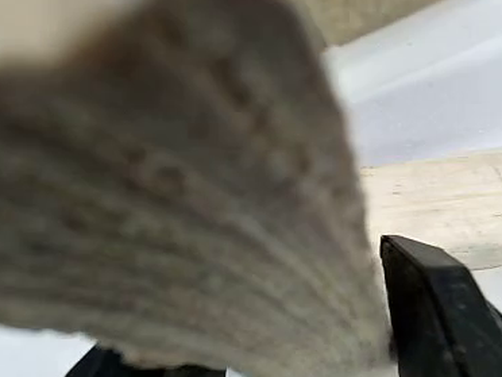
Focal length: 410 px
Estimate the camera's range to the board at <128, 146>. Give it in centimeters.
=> That's 4.0 centimeters.
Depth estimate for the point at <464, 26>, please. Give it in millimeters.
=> The point at <464, 26> sits about 203 millimeters away.
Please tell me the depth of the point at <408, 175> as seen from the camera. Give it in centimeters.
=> Roughly 12.0 centimeters from the viewpoint.
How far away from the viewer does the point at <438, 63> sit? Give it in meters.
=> The camera is 0.196 meters from the point at <438, 63>.
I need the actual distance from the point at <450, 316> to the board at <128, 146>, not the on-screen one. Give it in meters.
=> I get 0.050 meters.
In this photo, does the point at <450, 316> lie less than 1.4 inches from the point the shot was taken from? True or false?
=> false
